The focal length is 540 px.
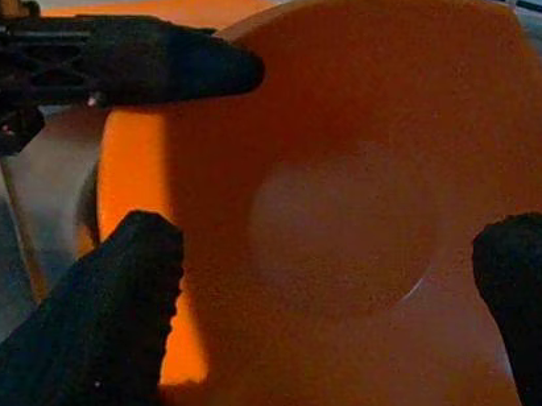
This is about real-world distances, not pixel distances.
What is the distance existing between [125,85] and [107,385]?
0.401ft

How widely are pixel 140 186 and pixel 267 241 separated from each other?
2.14 inches

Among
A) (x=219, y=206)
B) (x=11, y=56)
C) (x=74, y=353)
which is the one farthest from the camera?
(x=219, y=206)

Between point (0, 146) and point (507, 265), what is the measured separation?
159 mm

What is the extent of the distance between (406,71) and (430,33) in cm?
1.6

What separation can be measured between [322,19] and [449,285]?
0.118 meters

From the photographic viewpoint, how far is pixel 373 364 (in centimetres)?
20.6

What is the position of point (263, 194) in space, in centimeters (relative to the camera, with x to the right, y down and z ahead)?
(-0.3, -0.3, 20.8)

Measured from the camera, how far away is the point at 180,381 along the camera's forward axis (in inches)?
7.06

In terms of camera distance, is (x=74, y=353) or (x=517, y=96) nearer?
(x=74, y=353)

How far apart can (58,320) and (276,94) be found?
0.141 metres

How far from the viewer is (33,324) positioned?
7.2 cm

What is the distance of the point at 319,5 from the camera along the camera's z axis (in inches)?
7.27

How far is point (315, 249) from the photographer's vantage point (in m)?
0.216

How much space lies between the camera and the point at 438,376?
20.1 cm

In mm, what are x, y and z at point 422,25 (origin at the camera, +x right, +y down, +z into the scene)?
(56, -66, 192)

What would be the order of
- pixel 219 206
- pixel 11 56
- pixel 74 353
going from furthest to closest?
pixel 219 206, pixel 11 56, pixel 74 353

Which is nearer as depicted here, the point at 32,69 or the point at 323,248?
the point at 32,69

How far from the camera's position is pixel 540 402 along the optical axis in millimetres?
79

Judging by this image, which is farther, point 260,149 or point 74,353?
point 260,149

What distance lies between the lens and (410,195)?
0.723 ft

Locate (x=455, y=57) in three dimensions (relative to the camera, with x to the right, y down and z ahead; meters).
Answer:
(0.070, -0.055, 0.195)

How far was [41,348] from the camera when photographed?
0.223 feet
